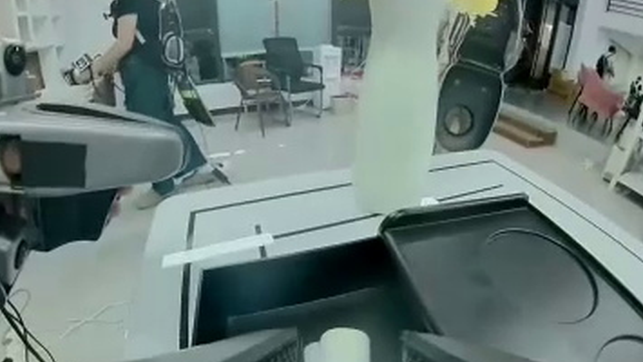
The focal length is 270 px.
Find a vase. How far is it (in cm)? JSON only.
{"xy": [401, 73], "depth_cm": 24.0}
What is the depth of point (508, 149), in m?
2.801
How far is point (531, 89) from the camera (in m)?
4.125
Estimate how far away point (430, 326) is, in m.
0.131
